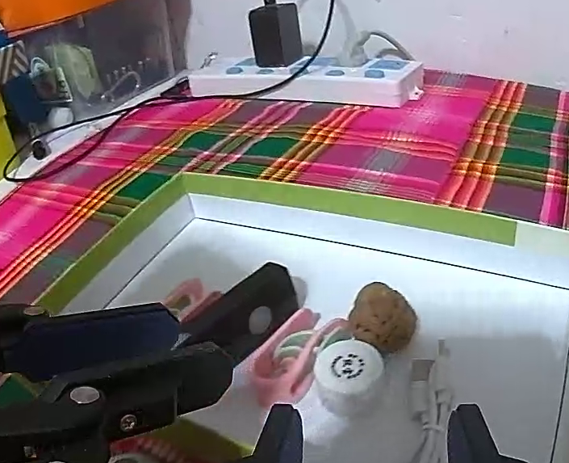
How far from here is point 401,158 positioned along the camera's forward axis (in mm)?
357

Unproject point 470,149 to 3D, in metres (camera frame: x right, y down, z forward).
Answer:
(0.140, -0.066, 0.359)

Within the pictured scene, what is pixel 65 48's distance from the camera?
0.541 meters

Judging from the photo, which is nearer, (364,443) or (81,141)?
(364,443)

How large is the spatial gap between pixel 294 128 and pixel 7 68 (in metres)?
0.335

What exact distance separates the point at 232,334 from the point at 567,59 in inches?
17.62

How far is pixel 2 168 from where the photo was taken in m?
0.498

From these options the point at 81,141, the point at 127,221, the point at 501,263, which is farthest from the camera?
the point at 81,141

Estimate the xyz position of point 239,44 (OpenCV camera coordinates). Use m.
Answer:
(-0.068, -0.255, 0.646)

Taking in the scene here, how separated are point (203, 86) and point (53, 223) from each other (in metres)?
0.251

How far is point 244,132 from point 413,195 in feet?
0.626

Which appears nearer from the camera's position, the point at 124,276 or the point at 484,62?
the point at 124,276

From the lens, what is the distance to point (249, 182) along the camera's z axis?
0.944ft

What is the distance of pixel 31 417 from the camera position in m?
0.090

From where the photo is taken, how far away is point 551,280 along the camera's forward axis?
220 millimetres

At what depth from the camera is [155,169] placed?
0.413m

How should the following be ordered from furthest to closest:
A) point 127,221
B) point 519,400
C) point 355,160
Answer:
1. point 355,160
2. point 127,221
3. point 519,400

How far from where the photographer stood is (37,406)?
0.093 metres

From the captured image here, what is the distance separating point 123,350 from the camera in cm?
14.8

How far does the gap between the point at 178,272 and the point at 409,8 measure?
15.78 inches

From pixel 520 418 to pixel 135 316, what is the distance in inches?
5.82

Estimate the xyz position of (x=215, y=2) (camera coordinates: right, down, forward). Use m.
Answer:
(-0.104, -0.313, 0.627)

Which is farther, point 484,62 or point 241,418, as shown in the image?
point 484,62
